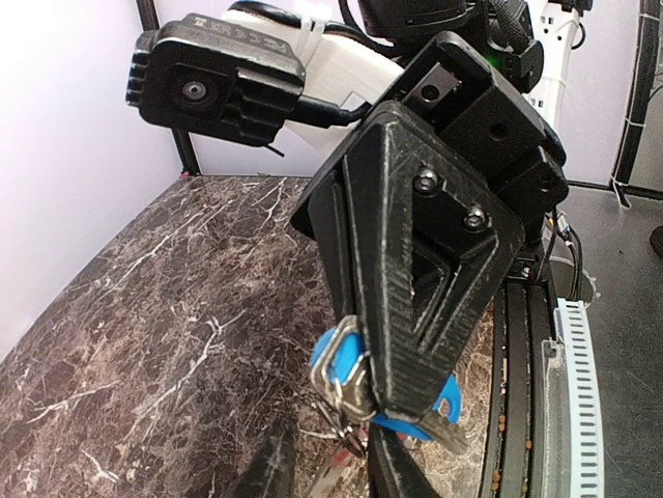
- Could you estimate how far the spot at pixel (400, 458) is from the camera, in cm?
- 6.9 centimeters
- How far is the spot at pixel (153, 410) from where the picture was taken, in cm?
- 34.7 centimeters
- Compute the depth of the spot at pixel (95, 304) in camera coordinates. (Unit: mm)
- 501 millimeters
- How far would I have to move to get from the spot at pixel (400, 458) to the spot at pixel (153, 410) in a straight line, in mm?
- 374 millimeters
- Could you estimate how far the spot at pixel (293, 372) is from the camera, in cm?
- 37.2 centimeters
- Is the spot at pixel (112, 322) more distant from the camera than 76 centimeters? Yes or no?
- No
